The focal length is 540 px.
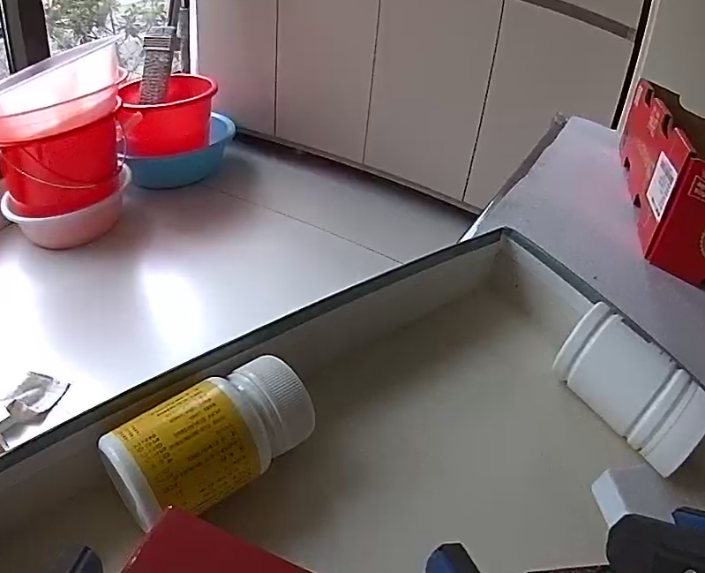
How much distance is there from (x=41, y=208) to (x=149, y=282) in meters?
0.327

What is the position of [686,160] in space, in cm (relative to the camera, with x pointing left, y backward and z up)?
(-22.0, -30.3, 9.5)

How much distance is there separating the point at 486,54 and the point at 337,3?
0.380 meters

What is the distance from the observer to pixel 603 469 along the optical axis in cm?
19.6

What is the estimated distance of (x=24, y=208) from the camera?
1.087 meters

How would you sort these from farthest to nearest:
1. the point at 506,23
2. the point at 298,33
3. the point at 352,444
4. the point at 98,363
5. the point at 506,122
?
1. the point at 298,33
2. the point at 506,122
3. the point at 506,23
4. the point at 98,363
5. the point at 352,444

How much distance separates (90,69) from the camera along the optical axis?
38.39 inches

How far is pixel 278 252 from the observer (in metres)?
1.221

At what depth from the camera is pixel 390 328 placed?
0.228m

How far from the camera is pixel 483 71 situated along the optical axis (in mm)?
1151

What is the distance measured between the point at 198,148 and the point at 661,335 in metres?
1.289

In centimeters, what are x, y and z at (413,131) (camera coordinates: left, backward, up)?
(-16.0, -133.1, 39.5)

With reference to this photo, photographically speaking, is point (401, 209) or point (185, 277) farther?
point (401, 209)

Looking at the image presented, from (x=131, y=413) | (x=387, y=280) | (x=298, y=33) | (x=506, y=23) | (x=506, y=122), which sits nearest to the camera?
(x=131, y=413)

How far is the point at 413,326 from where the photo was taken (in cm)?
23.6

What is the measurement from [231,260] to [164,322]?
0.236 meters

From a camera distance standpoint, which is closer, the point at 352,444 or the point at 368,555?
the point at 368,555

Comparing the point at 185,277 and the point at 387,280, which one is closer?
the point at 387,280

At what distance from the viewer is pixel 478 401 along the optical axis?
0.212 meters

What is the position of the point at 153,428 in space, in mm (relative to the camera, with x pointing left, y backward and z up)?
(55, -140, -39)

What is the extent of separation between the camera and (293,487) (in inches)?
6.63

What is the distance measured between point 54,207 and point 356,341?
1.120 meters

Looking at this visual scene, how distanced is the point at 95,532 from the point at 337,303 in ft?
0.384
